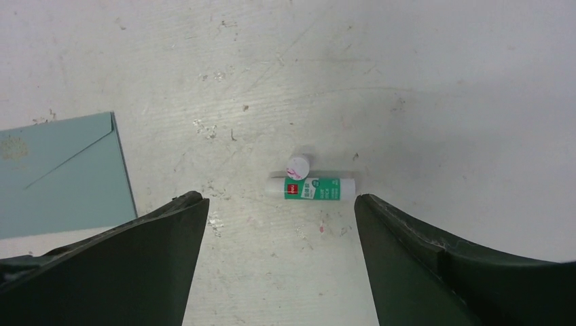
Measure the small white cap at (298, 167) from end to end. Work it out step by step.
Real size ≈ 2.1 cm
Endpoints: (298, 155), (298, 180)
Apparent size = 180 - 155 = 25 px
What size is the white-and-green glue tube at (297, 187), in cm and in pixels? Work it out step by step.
Real size ≈ 7.8 cm
Endpoints: (265, 187), (355, 189)
Apparent size = √((355 - 265)² + (189 - 187)²) = 90 px
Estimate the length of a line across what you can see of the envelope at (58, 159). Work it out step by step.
Real size ≈ 11.2 cm
Endpoints: (53, 121), (68, 230)
Apparent size = √((68 - 53)² + (230 - 121)²) = 110 px
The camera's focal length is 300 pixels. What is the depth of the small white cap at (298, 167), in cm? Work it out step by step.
Depth = focal length · real size / apparent size = 300 · 2.1 / 25 = 25.2 cm
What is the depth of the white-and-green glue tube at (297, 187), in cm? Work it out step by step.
Depth = focal length · real size / apparent size = 300 · 7.8 / 90 = 26.0 cm
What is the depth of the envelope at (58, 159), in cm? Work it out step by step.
Depth = focal length · real size / apparent size = 300 · 11.2 / 110 = 30.5 cm
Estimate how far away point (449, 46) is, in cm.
24.1
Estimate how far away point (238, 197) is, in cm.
27.9
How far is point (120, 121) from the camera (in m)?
0.28
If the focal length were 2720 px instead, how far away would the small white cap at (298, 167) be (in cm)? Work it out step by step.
Depth = focal length · real size / apparent size = 2720 · 2.1 / 25 = 228.5 cm
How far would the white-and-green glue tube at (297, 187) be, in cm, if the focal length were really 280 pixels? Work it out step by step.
Depth = focal length · real size / apparent size = 280 · 7.8 / 90 = 24.3 cm
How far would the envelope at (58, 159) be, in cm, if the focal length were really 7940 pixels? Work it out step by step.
Depth = focal length · real size / apparent size = 7940 · 11.2 / 110 = 808.4 cm
